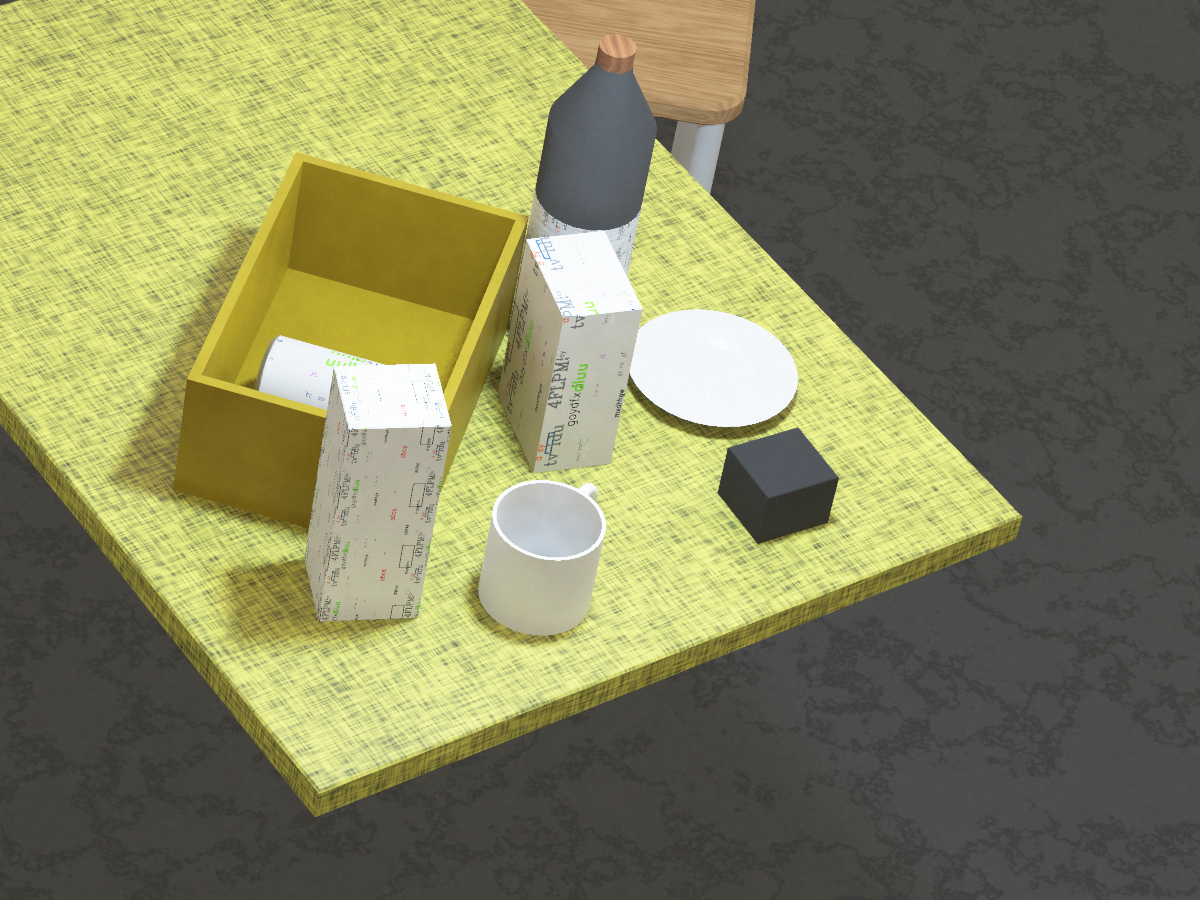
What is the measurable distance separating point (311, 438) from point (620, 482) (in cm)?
29.0

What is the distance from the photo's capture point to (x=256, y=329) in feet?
13.091

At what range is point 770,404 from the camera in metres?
4.017

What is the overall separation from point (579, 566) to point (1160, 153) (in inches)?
87.46

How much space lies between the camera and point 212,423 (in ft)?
12.462

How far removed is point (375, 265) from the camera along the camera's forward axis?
4.042m

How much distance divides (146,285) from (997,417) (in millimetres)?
1624

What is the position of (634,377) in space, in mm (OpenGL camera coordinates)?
(29, 60, -4011)

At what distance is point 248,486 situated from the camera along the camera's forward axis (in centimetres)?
383.3

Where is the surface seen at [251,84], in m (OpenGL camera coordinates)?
(-0.305, 0.320, -4.242)

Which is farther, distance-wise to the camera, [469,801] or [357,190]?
[469,801]

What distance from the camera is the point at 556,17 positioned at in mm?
5083

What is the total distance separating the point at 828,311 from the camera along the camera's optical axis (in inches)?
217.17

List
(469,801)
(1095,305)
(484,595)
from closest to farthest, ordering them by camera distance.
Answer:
1. (484,595)
2. (469,801)
3. (1095,305)

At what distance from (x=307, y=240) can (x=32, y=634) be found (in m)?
1.039

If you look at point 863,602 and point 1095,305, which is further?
point 1095,305

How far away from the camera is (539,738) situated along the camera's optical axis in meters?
4.957

